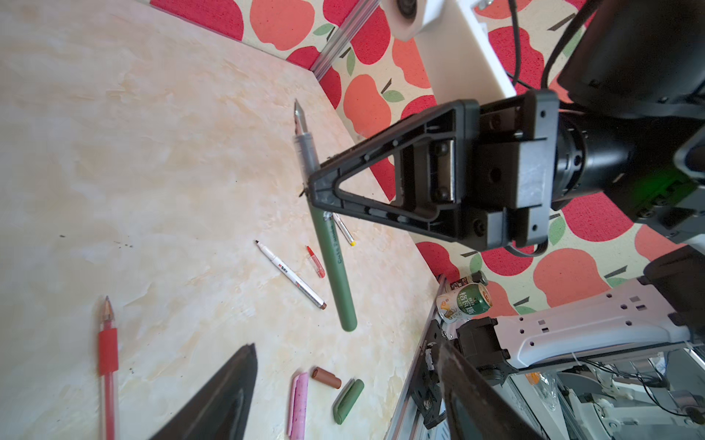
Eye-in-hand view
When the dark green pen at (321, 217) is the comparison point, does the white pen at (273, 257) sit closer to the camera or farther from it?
farther
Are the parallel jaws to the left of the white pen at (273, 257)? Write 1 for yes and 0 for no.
0
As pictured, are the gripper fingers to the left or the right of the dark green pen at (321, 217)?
right
